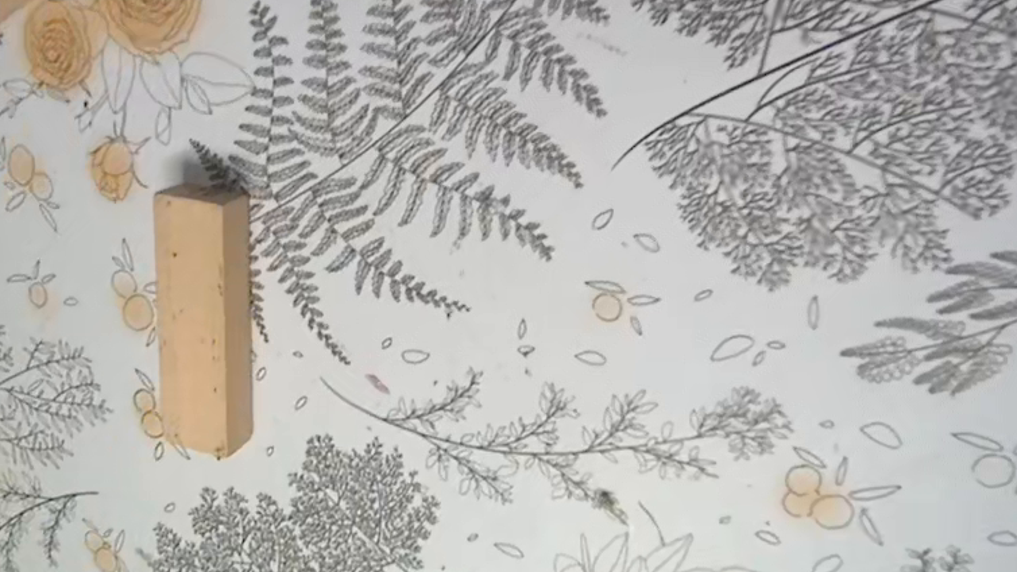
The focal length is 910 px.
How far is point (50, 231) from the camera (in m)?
0.306
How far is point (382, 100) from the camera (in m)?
0.248
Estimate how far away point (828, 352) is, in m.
0.218
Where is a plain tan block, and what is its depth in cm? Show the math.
Pixel: (198, 216)
Edge pixels: (201, 186), (206, 452)
Apparent size = sqrt((206 - 201)^2 + (452 - 186)^2) = 266 px
Physical size ≈ 7.8 cm
Depth = focal length * physical size / apparent size = 910 * 7.8 / 266 = 26.7 cm
